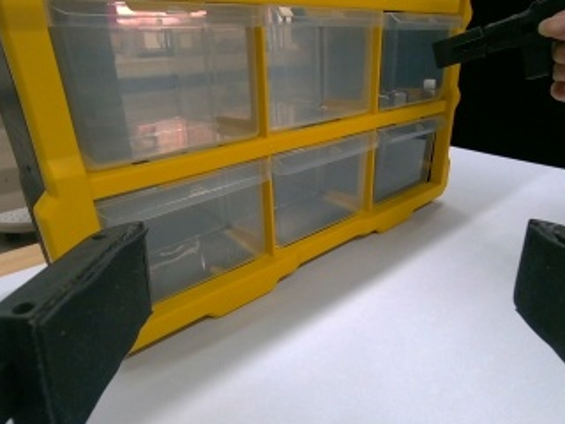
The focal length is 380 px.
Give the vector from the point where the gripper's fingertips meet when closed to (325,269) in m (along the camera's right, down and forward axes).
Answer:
(0.026, 0.042, 0.220)

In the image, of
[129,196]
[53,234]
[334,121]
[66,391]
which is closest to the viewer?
[66,391]

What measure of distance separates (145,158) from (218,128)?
2.01 inches

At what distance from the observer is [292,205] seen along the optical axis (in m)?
0.319

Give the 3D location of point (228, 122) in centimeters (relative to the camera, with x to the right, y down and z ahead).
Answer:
(-3.5, -5.8, 25.1)

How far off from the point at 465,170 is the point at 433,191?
16.5 centimetres

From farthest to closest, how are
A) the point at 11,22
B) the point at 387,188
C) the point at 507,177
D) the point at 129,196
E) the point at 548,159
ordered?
the point at 548,159, the point at 507,177, the point at 387,188, the point at 129,196, the point at 11,22

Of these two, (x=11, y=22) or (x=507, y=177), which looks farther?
(x=507, y=177)

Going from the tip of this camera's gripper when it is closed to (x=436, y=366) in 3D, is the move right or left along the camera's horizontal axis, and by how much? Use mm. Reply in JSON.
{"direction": "right", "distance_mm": 82}

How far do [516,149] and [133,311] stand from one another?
3.370 feet

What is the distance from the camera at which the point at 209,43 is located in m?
0.225

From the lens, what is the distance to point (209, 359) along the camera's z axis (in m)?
0.244

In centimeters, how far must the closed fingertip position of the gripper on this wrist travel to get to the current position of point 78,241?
14.1

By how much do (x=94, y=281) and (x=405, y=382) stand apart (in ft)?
0.670

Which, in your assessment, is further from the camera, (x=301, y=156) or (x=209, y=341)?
(x=301, y=156)

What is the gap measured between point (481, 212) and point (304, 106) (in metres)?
0.259

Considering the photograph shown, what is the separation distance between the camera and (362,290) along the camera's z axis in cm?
30.3

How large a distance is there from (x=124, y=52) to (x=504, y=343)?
0.934 ft

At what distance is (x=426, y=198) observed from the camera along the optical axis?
42.8 centimetres

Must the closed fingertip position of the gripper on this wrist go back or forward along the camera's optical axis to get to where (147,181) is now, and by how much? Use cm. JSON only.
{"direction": "forward", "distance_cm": 10.3}

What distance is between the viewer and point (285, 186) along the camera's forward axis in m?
0.307

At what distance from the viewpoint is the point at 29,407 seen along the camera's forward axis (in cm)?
5.9

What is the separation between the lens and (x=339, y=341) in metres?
0.254

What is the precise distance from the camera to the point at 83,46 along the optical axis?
0.602ft

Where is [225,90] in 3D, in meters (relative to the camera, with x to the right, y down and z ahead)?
(-0.036, -0.076, 0.242)

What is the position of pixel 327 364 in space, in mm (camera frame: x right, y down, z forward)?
(28, 95, 236)

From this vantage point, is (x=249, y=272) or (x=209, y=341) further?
(x=249, y=272)
